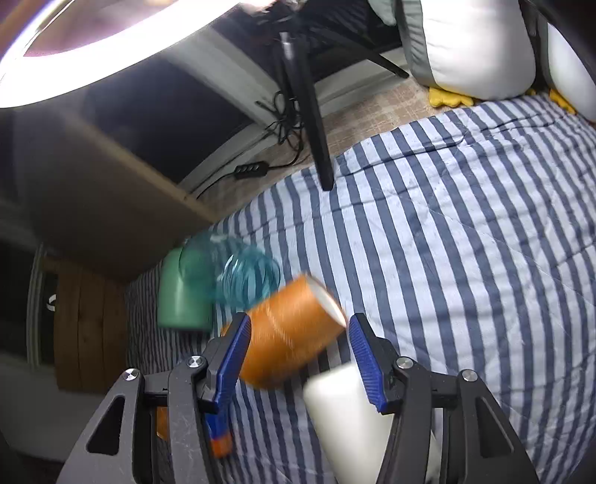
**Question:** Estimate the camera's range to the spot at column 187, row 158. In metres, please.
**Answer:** About 0.426 m.

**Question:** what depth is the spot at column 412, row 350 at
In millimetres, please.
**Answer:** About 160 mm.

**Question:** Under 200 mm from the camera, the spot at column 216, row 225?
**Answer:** No.

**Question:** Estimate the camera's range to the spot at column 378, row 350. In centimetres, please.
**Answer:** About 8.4 cm.

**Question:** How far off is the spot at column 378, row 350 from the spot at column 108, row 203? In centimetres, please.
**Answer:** About 45.7 cm.

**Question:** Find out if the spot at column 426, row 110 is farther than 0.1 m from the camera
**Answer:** Yes.

